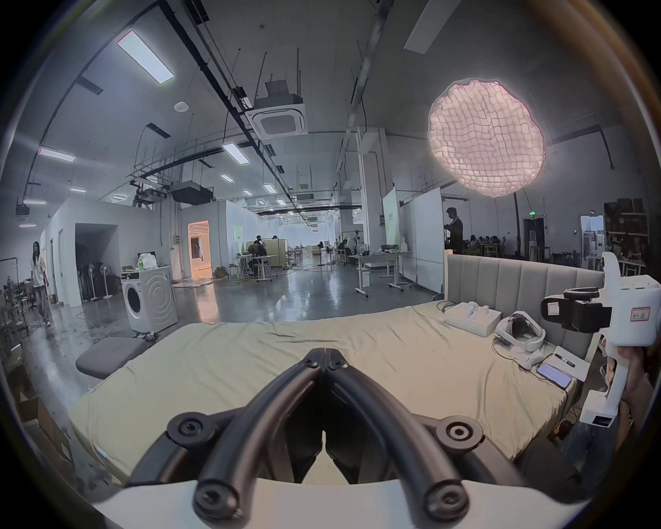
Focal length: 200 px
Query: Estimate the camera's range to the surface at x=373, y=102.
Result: 427.6 centimetres
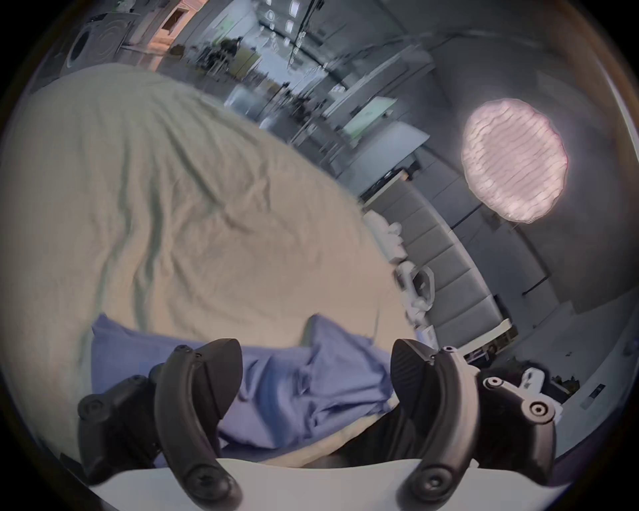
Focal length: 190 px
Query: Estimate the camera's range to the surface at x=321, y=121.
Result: 252.2 centimetres
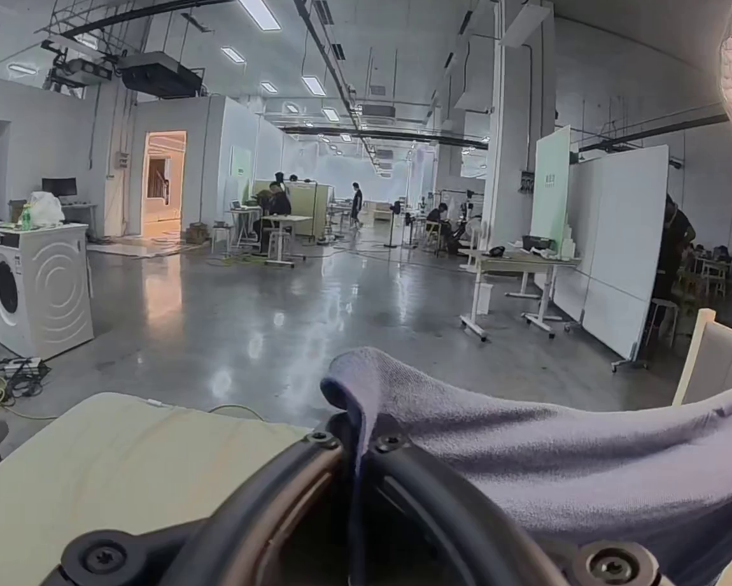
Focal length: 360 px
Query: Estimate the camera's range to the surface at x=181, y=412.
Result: 93.4 centimetres
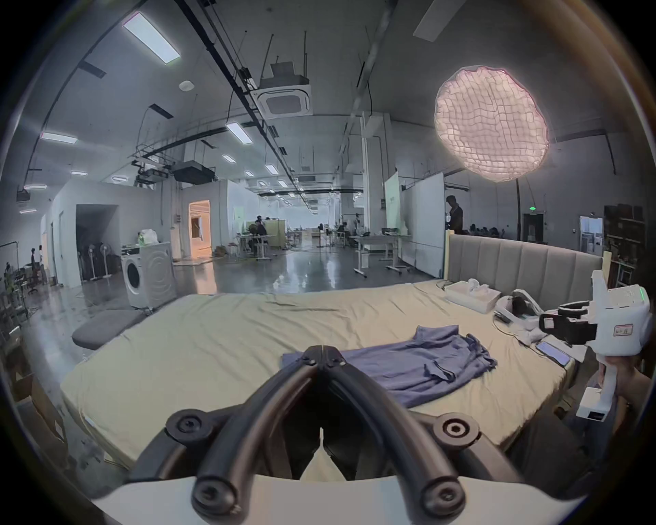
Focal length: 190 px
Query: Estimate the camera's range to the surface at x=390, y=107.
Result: 493.0 centimetres
